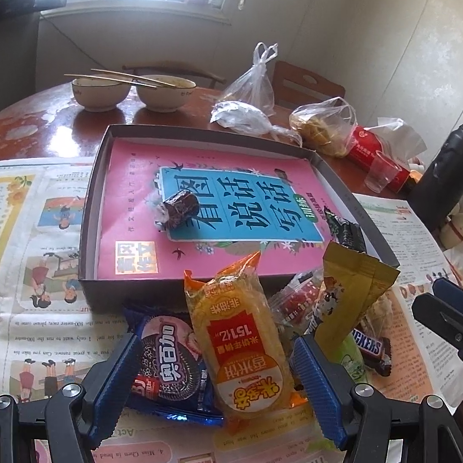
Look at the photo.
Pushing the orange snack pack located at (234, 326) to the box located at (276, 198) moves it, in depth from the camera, farther
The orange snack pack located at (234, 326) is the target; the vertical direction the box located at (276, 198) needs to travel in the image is down.
